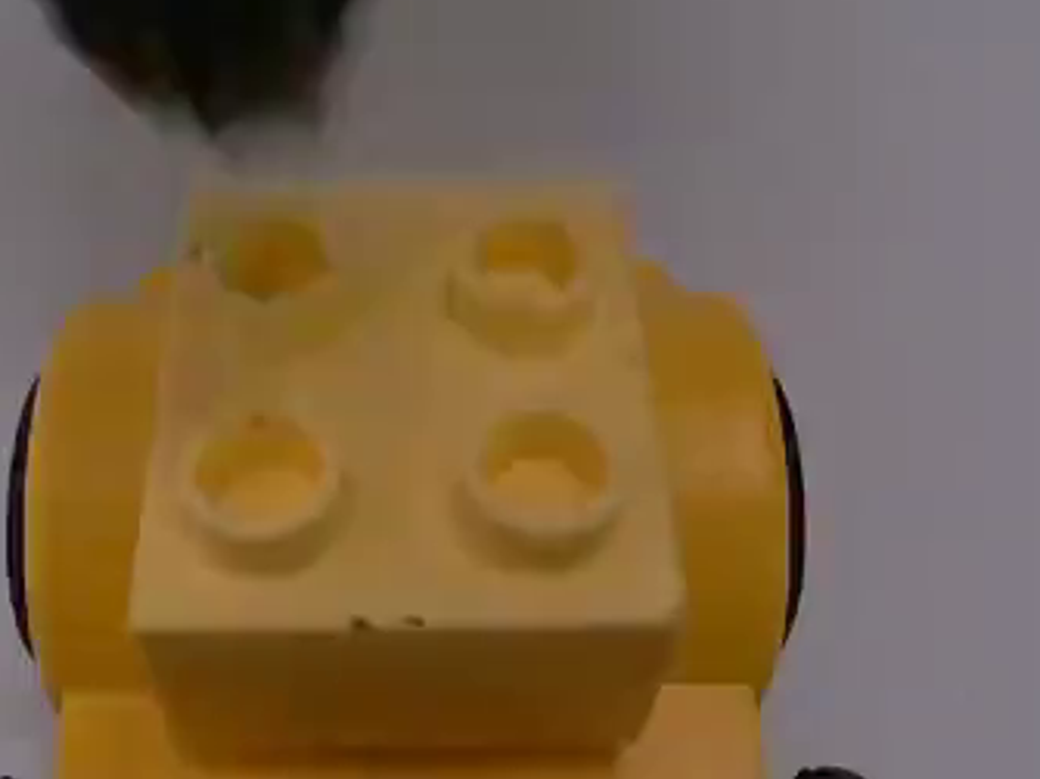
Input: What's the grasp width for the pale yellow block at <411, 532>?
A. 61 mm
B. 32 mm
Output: B
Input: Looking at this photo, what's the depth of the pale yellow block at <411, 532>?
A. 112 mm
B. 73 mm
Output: B
